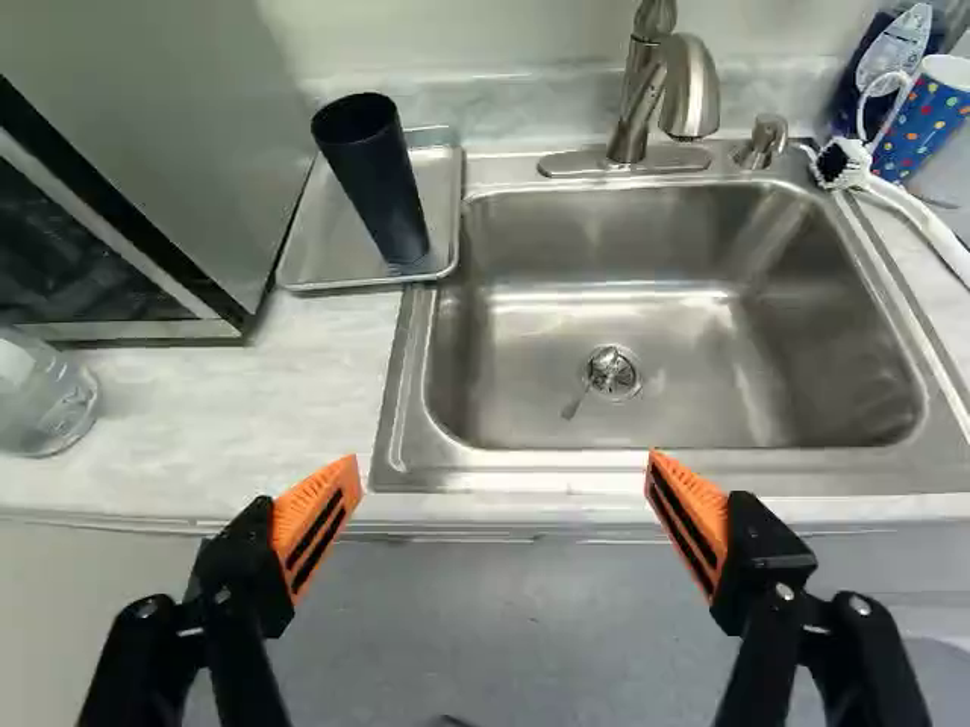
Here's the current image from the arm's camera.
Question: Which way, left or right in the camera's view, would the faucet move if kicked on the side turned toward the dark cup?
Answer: right

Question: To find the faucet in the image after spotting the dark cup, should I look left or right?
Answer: right

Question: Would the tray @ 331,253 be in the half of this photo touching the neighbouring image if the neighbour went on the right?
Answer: no

